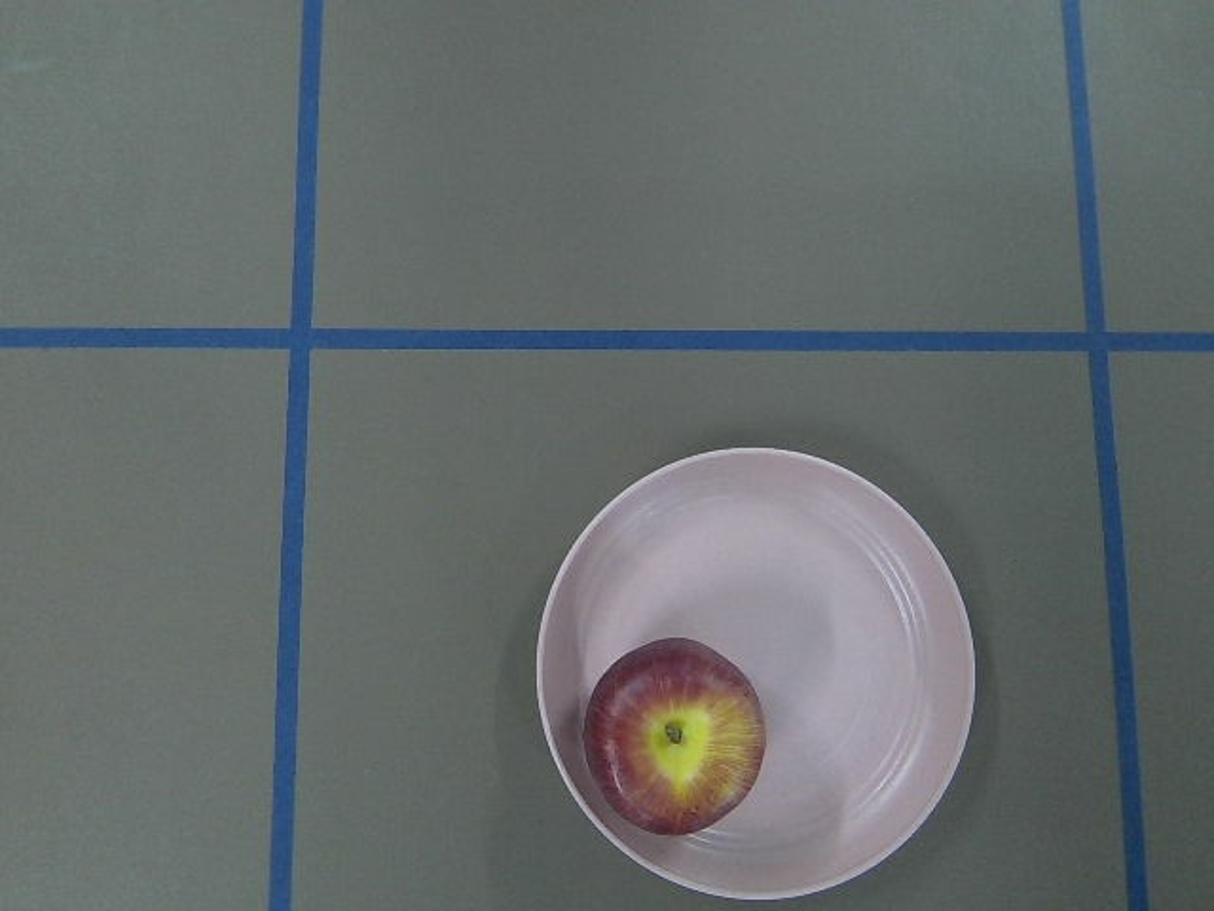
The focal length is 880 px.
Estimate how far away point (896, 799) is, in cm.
40.4
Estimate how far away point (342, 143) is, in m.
0.45
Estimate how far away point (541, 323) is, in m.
0.44
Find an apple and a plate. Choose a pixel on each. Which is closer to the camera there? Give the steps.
Apple: at (672, 731), depth ≈ 35.3 cm
Plate: at (769, 555), depth ≈ 42.7 cm
Depths: 35.3 < 42.7
Closer to the camera: apple
